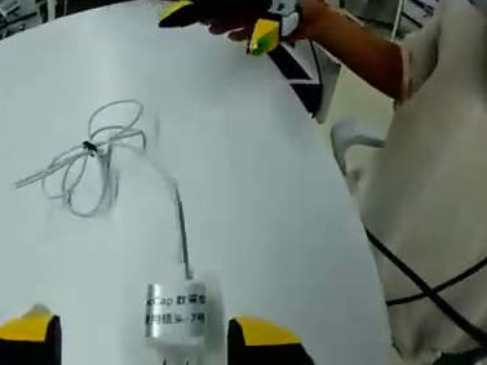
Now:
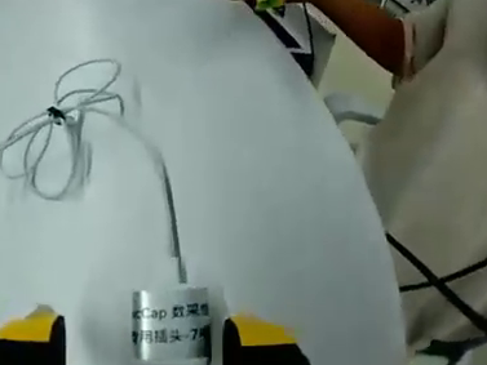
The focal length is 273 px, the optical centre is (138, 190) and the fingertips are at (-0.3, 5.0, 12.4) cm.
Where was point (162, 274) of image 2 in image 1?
[172, 273]
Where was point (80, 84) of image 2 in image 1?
[110, 121]
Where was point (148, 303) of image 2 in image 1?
[159, 293]
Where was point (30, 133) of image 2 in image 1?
[68, 163]
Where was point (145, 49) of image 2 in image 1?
[164, 89]
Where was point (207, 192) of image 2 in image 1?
[213, 213]
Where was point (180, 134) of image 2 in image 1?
[192, 165]
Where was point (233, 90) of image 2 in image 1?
[239, 126]
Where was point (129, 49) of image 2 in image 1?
[151, 88]
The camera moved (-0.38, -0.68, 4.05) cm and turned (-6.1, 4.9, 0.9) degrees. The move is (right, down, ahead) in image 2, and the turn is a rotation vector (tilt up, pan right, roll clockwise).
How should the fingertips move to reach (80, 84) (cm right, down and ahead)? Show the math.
Same point in image 1: (110, 121)
Lens distortion: small
Corrected for the turn = (110, 121) rotated by (6.1, -4.9, -0.9) degrees = (83, 89)
Parallax in y = 89 - 84 = 5 px, too small to triangulate
Estimated depth ≈ 24.7 cm
Right of the camera ≈ -5.6 cm
Down from the camera ≈ -10.3 cm
From the fingertips = (right, down, depth) - fingertips = (-5.6, -10.3, 24.7) - (-0.3, 5.0, 12.4) = (-5.3, -15.3, 12.3) cm
Between the fingers? no
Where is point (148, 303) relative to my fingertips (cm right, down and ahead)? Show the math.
Same point in image 1: (159, 293)
Lens distortion: small
Corrected for the turn = (159, 293) rotated by (6.1, -4.9, -0.9) degrees = (137, 261)
Parallax in y = 261 - 303 = -42 px
Pixels from centre = 261 - 190 = 71 px
Depth = (focal length × move down - pixels from centre × move ahead) / parallax = (273 × (-0.68) - 71 × 4.05) / (-42) = (-185.64 - 287.55) / (-42) = -473.19 / (-42) = 11.3 cm
Right of the camera ≈ 0.4 cm
Down from the camera ≈ 5.0 cm
From the fingertips = (right, down, depth) - fingertips = (0.4, 5.0, 11.3) - (-0.3, 5.0, 12.4) = (0.7, 0.0, -1.1) cm
Between the fingers? yes
